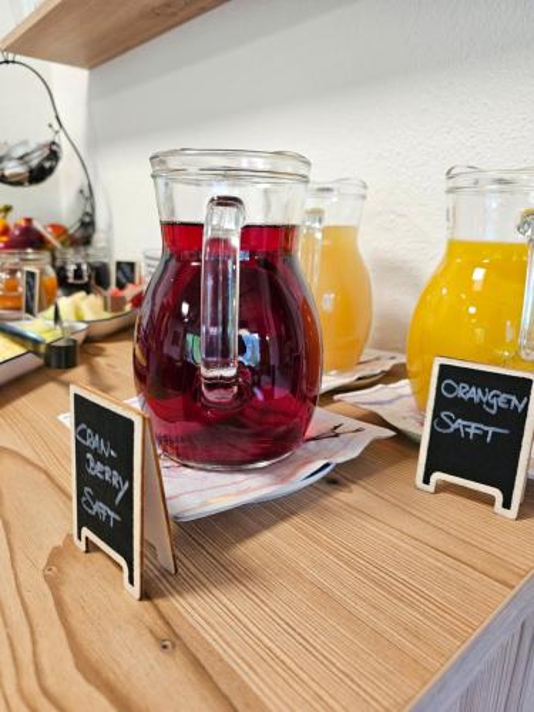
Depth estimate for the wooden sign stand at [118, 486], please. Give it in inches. 18.0 inches
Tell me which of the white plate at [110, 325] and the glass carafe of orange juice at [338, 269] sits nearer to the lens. the glass carafe of orange juice
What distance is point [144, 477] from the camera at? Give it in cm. 45.0 centimeters
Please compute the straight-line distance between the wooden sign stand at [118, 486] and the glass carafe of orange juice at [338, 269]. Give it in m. 0.364 meters
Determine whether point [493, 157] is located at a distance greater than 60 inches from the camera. no
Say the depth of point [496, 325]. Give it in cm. 58.8 centimeters
